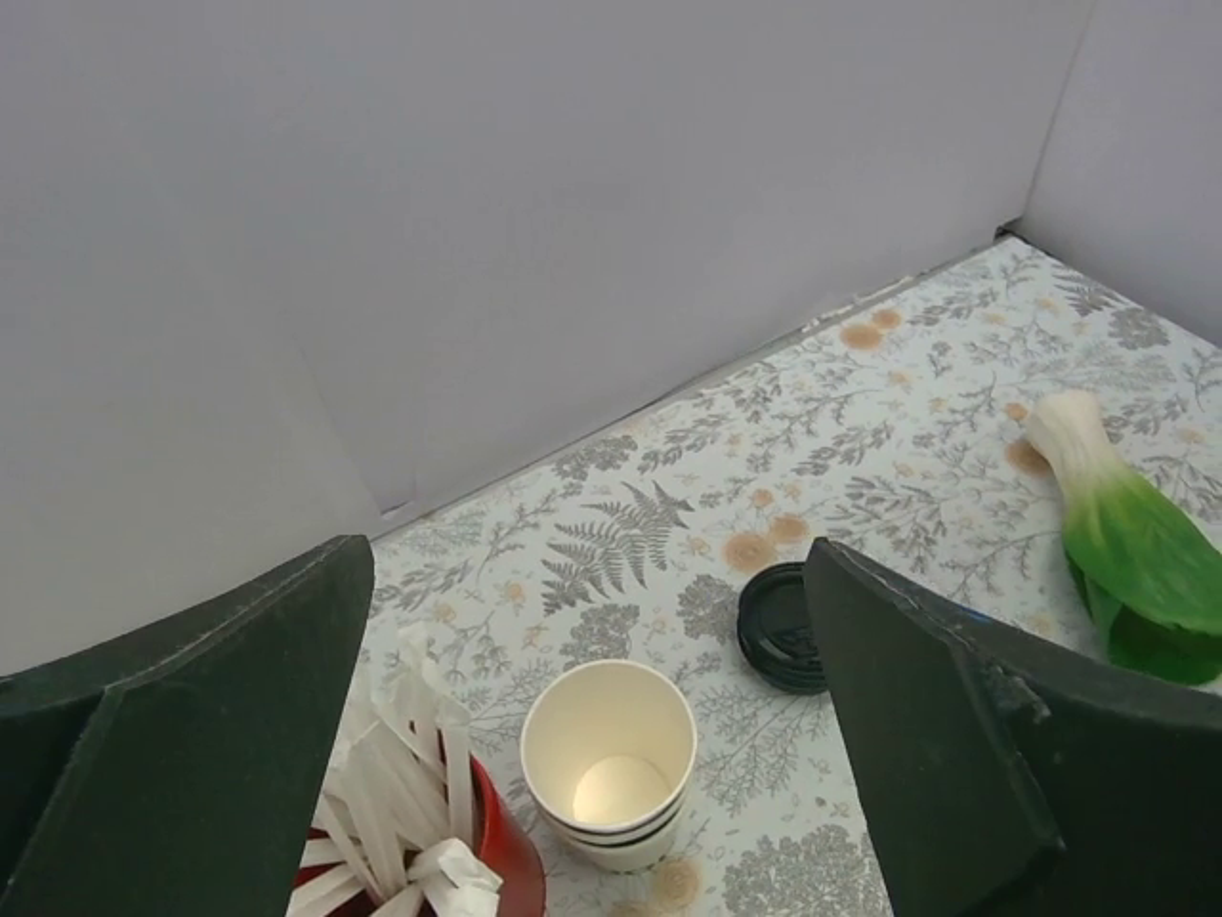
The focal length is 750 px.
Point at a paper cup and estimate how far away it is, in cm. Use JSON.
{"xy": [608, 734], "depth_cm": 44.9}
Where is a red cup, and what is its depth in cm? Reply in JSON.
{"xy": [506, 851], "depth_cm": 38.0}
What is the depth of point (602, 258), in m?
0.618
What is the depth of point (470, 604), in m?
0.607
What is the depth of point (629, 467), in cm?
68.5
